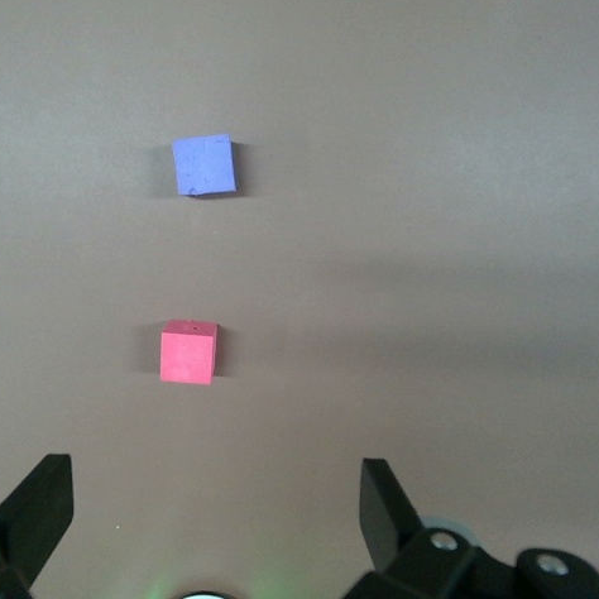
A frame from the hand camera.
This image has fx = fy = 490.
I'm curious how wide the pinkish-red cube near (188,340) is.
a: 6.3cm b: 3.2cm
a: 6.3cm
With the gripper opened to 8cm, will the purple-blue cube near (202,157) fit between the fingers?
a: Yes b: No
a: Yes
Compute the depth of the purple-blue cube near (202,157) in camera coordinates.
a: 16.5cm b: 52.5cm c: 9.3cm d: 29.5cm
b: 52.5cm
Quick one: depth of the pinkish-red cube near (188,340)?
a: 104.6cm b: 56.4cm c: 194.3cm
b: 56.4cm
